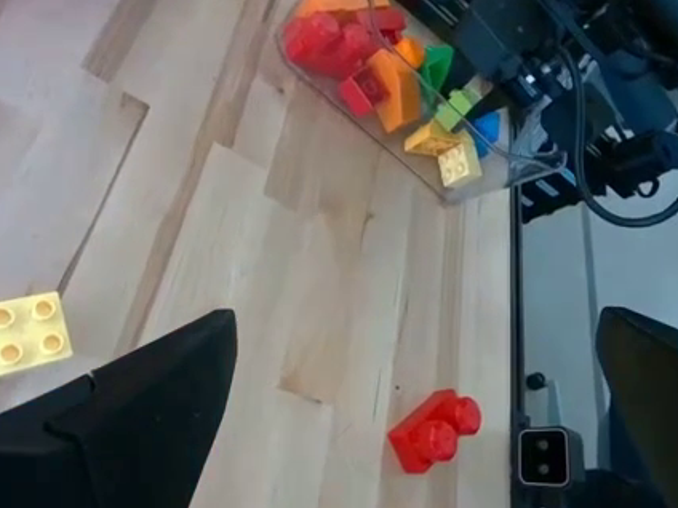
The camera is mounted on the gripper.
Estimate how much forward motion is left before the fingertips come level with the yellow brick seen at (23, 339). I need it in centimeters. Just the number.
10.0
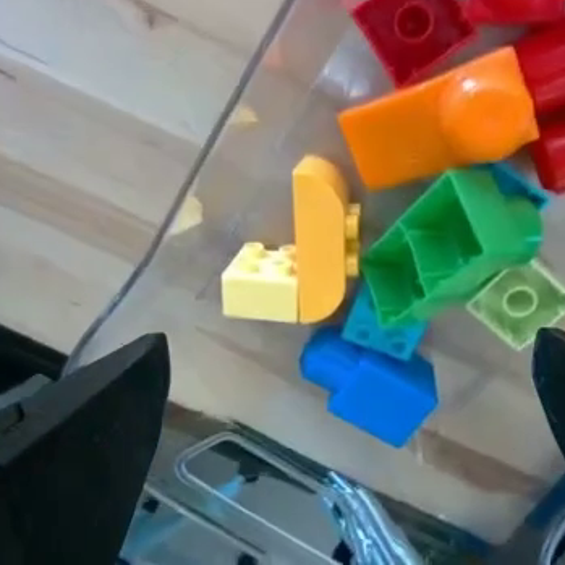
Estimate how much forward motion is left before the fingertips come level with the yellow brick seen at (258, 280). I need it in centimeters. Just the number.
10.6
